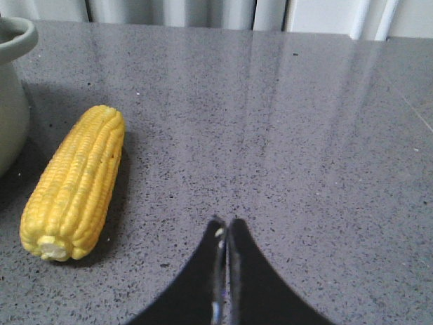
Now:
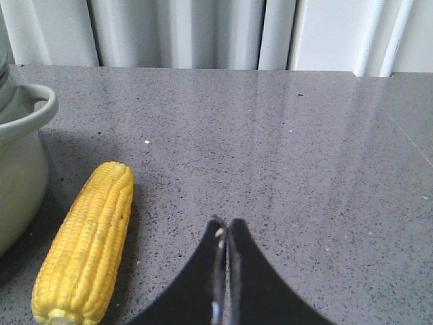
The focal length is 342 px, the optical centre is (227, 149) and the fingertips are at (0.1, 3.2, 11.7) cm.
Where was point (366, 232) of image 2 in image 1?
[357, 179]
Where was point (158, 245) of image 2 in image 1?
[150, 187]
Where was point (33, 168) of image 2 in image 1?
[14, 108]
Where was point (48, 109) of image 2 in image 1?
[26, 38]
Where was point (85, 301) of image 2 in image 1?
[75, 229]
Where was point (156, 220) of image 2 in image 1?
[148, 164]
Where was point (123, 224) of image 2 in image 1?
[114, 163]
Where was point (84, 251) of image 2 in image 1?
[74, 183]
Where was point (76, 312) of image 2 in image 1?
[66, 240]
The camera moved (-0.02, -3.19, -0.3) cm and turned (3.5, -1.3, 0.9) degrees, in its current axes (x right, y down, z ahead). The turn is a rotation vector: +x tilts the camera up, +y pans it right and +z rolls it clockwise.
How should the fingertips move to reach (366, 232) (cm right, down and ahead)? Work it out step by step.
Same point in image 1: (357, 179)
Lens distortion: small
Corrected for the turn = (357, 179) rotated by (-3.5, 1.3, -0.9) degrees = (368, 198)
Disparity in y = 198 - 232 = -34 px
Pixels from centre = 198 - 149 = 49 px
Depth = (focal length * move down - pixels from centre * move ahead) / disparity = (342 * (-3.19) - 49 * (-0.3)) / (-34) = (-1090.98 - (-14.7)) / (-34) = -1076.28 / (-34) = 31.7 cm
Right of the camera: about 12.8 cm
Down from the camera: about 7.6 cm
From the fingertips = (right, down, depth) - fingertips = (12.8, 7.6, 31.7) - (0.1, 3.2, 11.7) = (12.7, 4.4, 20.0) cm
Between the fingers? no
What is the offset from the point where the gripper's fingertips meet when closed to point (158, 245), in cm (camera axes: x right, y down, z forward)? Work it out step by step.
Same point in image 1: (150, 187)
Lens distortion: small
Corrected for the turn = (150, 187) rotated by (-3.5, 1.3, -0.9) degrees = (158, 209)
Disparity in y = 209 - 245 = -36 px
Pixels from centre = 209 - 149 = 60 px
Depth = (focal length * move down - pixels from centre * move ahead) / disparity = (342 * (-3.19) - 60 * (-0.3)) / (-36) = (-1090.98 - (-18)) / (-36) = -1072.98 / (-36) = 29.8 cm
Right of the camera: about -5.9 cm
Down from the camera: about 8.2 cm
From the fingertips = (right, down, depth) - fingertips = (-5.9, 8.2, 29.8) - (0.1, 3.2, 11.7) = (-6.0, 5.0, 18.1) cm
Between the fingers? no
